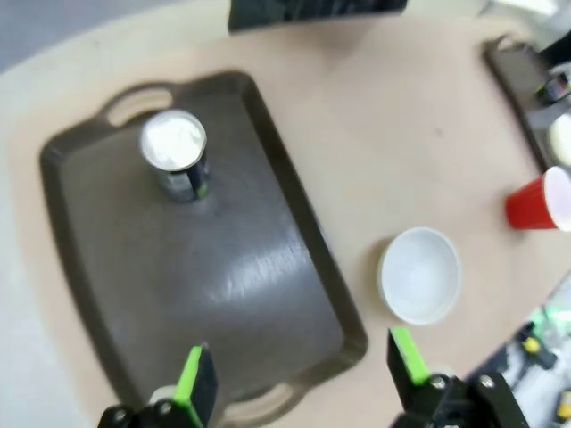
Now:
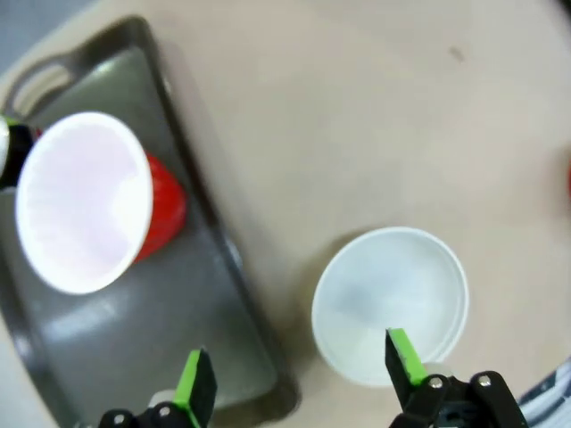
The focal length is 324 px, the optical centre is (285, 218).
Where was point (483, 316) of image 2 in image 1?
[463, 288]
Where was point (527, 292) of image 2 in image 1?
[487, 273]
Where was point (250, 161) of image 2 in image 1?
[324, 186]
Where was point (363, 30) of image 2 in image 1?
[384, 109]
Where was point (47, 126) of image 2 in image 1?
hidden
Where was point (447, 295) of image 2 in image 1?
[445, 269]
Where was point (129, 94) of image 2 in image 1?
[232, 128]
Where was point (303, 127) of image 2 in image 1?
[355, 167]
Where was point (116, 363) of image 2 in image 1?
[210, 346]
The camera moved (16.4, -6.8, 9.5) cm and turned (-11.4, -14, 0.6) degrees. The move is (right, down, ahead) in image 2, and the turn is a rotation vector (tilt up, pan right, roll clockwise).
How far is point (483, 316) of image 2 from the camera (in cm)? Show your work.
Same point in image 1: (463, 288)
Lens distortion: too large to triangulate
Depth by eye: about 24.6 cm
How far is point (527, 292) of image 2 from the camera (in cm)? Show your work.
Same point in image 1: (487, 273)
Lens distortion: too large to triangulate
Depth by eye: about 24.3 cm
